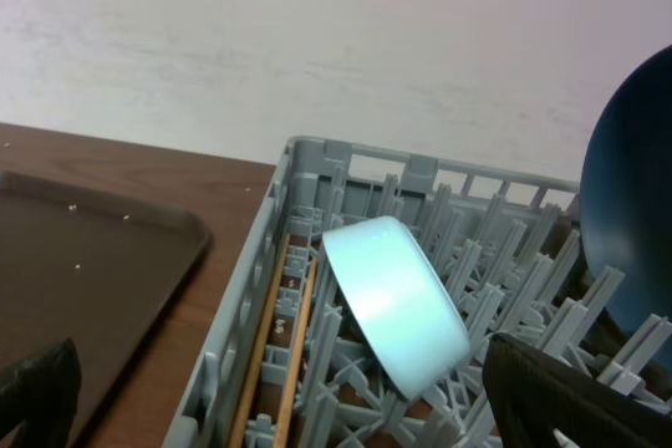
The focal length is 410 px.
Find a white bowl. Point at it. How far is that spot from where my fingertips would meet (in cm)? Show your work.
Where the fingertips would meet: at (277, 370), depth: about 9.5 cm
White bowl: at (408, 317), depth: about 21.4 cm
Forward = object depth - fingertip depth = 21.4 - 9.5 = 11.9 cm
Right of the fingertips: about 6.9 cm
Down from the fingertips: about 1.6 cm
Total distance = sqrt(forward^2 + right^2 + down^2) = sqrt(11.9^2 + 6.9^2 + 1.6^2) = 13.8 cm
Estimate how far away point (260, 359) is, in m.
0.281
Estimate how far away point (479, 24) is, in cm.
50.0
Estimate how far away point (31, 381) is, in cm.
7.6
